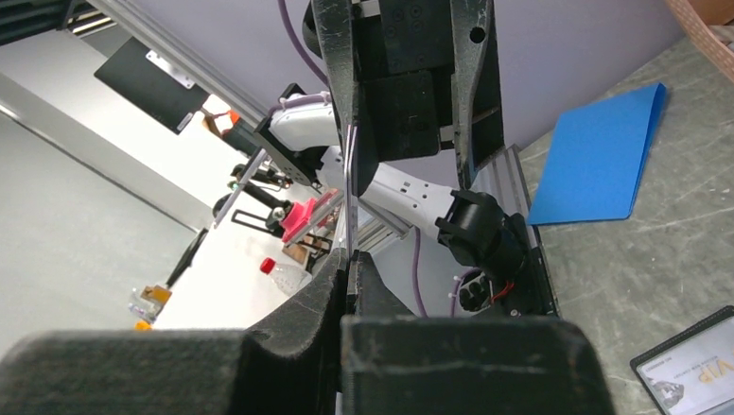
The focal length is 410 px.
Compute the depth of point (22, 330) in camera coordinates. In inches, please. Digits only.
94.2
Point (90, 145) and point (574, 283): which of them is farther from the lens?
point (90, 145)
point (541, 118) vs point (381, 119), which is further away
point (541, 118)
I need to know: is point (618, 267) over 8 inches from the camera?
yep
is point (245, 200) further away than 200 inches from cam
nope
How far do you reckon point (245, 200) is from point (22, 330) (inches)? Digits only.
63.4
